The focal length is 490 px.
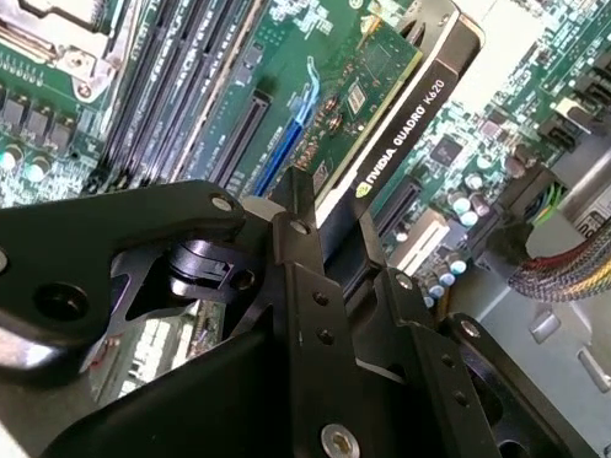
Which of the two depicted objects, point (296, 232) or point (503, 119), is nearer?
point (296, 232)

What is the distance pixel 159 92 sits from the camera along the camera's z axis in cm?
20.6

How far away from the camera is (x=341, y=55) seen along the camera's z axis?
0.663 ft

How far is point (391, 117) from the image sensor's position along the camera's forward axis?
0.123m

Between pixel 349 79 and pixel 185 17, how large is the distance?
0.084 metres

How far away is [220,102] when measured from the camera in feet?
0.690

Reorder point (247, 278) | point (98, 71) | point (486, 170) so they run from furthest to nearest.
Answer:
point (486, 170) > point (98, 71) > point (247, 278)

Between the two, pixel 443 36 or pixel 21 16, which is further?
pixel 21 16

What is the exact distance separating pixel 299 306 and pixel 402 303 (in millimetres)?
38

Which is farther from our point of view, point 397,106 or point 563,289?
point 563,289

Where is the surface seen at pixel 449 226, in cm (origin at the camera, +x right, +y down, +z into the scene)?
(7.1, -0.1, 24.0)

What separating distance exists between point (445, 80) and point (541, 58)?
0.111 metres

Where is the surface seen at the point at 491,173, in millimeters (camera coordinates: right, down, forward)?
(89, -26, 232)

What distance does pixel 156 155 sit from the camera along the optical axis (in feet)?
0.724

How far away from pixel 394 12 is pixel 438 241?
0.104m

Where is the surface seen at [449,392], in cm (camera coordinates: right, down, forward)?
(2.5, 2.8, 8.3)

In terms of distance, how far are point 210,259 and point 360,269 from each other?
43mm

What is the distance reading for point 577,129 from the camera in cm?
21.9

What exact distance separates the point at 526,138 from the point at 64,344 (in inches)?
8.51

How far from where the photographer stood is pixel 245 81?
206mm

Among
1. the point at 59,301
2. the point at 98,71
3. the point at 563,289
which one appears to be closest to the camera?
the point at 59,301

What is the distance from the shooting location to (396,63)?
0.126 metres

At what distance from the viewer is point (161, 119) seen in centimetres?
21.3
